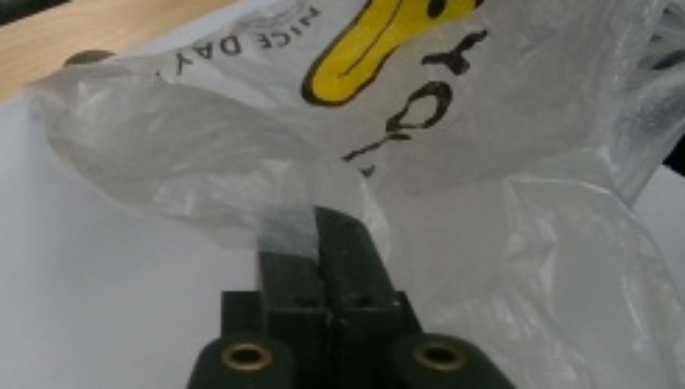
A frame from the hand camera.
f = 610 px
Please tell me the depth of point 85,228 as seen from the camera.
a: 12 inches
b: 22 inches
a: 12 inches

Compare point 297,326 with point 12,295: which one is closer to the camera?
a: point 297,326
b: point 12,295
a: point 297,326

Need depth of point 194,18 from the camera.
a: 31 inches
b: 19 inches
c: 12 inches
b: 19 inches

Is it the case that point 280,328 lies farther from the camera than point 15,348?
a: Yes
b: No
b: No

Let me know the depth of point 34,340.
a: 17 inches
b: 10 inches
b: 10 inches

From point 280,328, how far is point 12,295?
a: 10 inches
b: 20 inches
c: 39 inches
a: 10 inches

